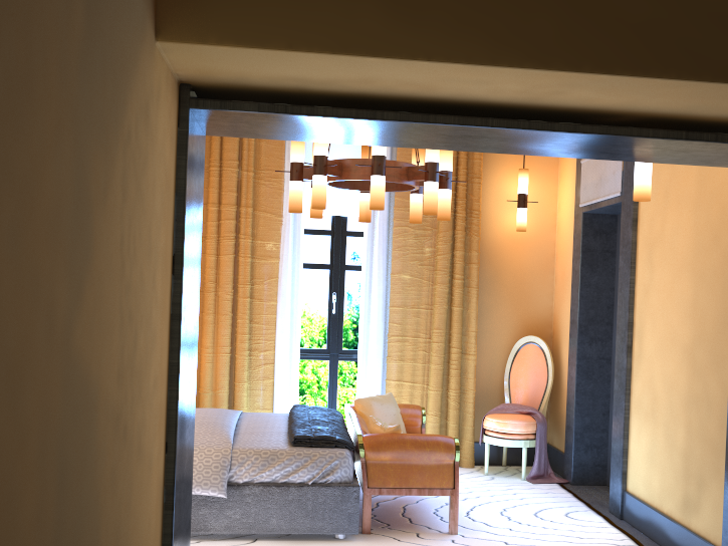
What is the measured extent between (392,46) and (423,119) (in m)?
0.59

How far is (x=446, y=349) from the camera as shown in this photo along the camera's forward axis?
7544 mm

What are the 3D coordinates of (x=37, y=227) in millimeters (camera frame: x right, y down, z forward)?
(-577, -80, 1616)

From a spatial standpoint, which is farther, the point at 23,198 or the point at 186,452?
the point at 186,452

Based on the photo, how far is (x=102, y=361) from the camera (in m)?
2.19

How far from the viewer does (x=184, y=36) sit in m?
2.80

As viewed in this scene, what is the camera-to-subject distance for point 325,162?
537cm

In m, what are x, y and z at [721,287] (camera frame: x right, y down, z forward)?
(1.91, 0.08, 4.65)

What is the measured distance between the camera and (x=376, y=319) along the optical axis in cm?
747

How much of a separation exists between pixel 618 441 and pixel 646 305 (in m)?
0.98

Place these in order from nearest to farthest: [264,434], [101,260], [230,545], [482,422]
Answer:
[101,260], [230,545], [264,434], [482,422]

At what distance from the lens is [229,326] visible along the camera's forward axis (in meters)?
7.33

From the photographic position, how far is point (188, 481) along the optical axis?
372 centimetres

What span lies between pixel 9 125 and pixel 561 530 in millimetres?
4802

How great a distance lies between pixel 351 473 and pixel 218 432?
858 mm

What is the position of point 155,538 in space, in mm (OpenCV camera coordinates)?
(-729, 929, 3129)

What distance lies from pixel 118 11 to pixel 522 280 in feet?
19.3

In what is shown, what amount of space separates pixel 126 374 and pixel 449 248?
5.20 metres

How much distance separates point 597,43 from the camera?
2.89 meters

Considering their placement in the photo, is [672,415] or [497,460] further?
[497,460]

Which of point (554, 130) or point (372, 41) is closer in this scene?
point (372, 41)

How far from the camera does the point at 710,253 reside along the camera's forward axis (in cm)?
481

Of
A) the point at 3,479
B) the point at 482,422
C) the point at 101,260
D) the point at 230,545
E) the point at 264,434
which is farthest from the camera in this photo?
the point at 482,422
